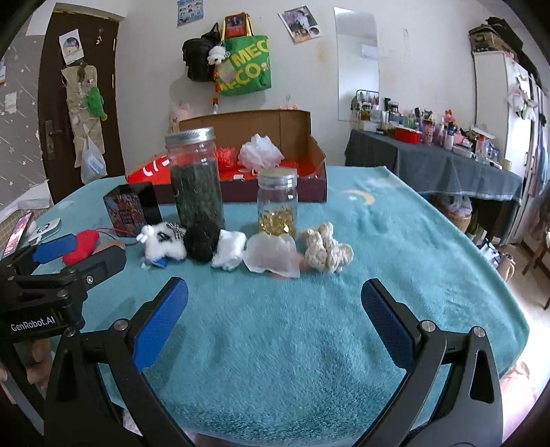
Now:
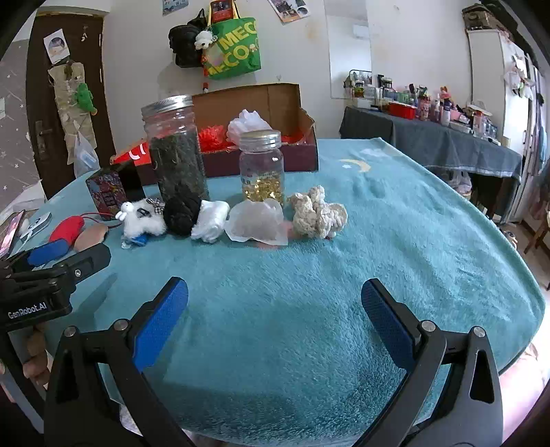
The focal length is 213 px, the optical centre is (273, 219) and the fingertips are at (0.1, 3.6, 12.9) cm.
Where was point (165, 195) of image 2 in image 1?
[184, 220]
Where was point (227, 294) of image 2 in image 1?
[247, 319]
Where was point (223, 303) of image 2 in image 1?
[244, 327]
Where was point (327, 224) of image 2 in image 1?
[335, 262]
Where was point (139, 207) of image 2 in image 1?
[159, 231]
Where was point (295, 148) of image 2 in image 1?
[306, 181]
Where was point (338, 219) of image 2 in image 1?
[345, 257]
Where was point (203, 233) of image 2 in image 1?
[223, 262]
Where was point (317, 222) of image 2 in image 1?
[327, 260]
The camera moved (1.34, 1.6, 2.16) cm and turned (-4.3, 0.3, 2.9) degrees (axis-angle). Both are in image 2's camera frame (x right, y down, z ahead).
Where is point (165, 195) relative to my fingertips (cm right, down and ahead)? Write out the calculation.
Same point in image 1: (184, 220)
Lens distortion: too large to triangulate
Depth by eye ≈ 20.9 cm
Right of the camera ≈ -11.8 cm
Down from the camera ≈ -2.7 cm
Offset = (right, down, depth) − fingertips = (-11.8, -2.7, 20.9) − (0.1, 3.6, 12.9) = (-11.9, -6.3, 8.0) cm
Between the fingers? no
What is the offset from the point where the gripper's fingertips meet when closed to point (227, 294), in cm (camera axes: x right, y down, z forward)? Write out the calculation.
Same point in image 1: (247, 319)
Lens distortion: small
Corrected for the turn = (247, 319) rotated by (4.3, -0.3, -2.9) degrees = (251, 301)
Disparity in x = 251 − 227 = 24 px
Pixels from centre = 251 − 273 = -22 px
Depth = (focal length × move right − pixels from centre × move ahead) / disparity = (213 × 1.34 − (-22) × 2.16) / 24 = (285.42 − (-47.52)) / 24 = 332.94 / 24 = 13.9 cm
Right of the camera ≈ -3.2 cm
Down from the camera ≈ 5.2 cm
Offset = (right, down, depth) − fingertips = (-3.2, 5.2, 13.9) − (0.1, 3.6, 12.9) = (-3.3, 1.6, 1.0) cm
Between the fingers? maybe
